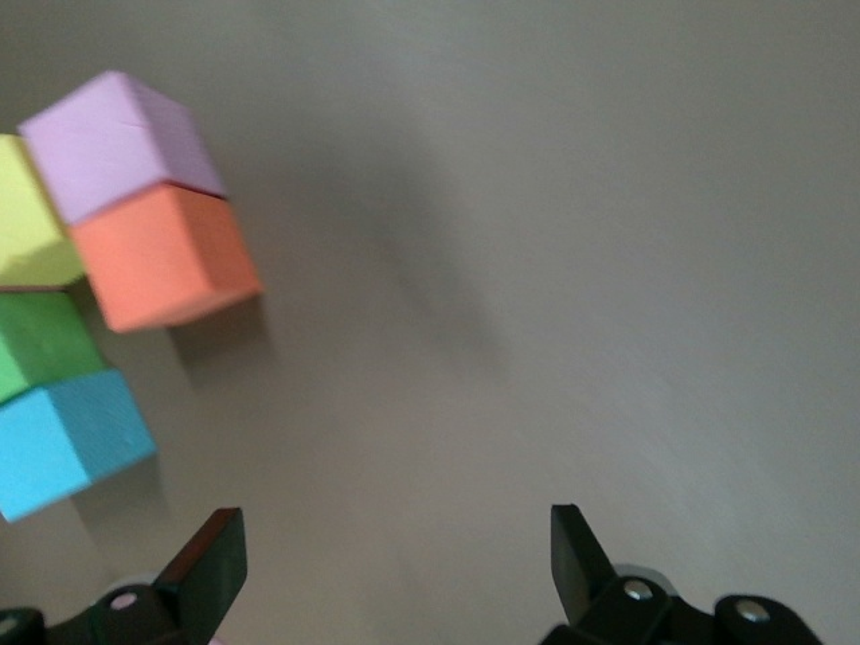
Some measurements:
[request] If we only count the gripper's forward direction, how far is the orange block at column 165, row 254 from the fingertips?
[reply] Approximately 0.114 m.
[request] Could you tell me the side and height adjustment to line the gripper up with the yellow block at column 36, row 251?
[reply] Left 0.204 m; up 0.085 m.
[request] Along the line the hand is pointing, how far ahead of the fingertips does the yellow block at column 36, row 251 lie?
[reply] Approximately 0.129 m.
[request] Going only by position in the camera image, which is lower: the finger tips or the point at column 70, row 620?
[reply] The point at column 70, row 620.
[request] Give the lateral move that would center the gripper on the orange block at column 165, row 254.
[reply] Left 0.126 m.
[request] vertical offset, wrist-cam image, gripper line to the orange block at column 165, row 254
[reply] Up 0.083 m.
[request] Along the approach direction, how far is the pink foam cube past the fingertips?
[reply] Approximately 0.120 m.
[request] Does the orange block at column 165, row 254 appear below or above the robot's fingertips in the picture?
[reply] Above.
